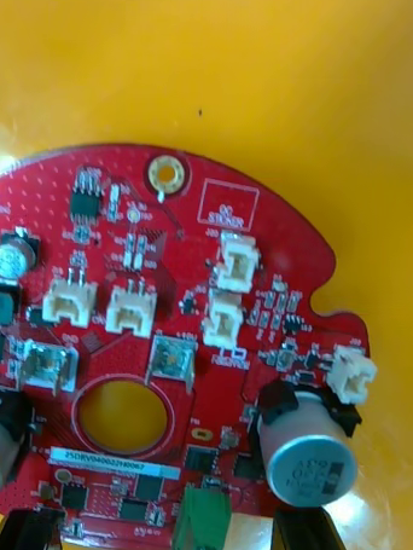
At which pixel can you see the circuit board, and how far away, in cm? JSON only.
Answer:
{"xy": [124, 323], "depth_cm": 8.1}

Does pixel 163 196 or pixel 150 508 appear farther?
pixel 150 508

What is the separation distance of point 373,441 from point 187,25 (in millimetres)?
97

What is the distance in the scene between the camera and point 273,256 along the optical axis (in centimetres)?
8.6

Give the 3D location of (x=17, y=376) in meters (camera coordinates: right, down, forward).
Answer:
(-0.037, 0.020, 0.091)

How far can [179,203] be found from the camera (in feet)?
0.271

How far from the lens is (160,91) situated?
9.4 cm

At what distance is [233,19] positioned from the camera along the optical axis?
93mm

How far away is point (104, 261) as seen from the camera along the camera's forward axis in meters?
0.085

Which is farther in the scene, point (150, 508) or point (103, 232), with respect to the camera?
point (150, 508)

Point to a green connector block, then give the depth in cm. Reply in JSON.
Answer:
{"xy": [197, 543], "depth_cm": 8.9}

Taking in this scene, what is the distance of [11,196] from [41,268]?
0.045ft

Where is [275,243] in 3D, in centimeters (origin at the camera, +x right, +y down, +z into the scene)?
(1.2, -0.5, 8.6)

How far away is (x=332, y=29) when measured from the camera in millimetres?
94

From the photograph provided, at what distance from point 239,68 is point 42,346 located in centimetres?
6.6

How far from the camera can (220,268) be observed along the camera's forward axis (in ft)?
0.269

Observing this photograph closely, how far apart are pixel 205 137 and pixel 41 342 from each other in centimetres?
5.2

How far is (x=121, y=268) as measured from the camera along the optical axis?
0.085m
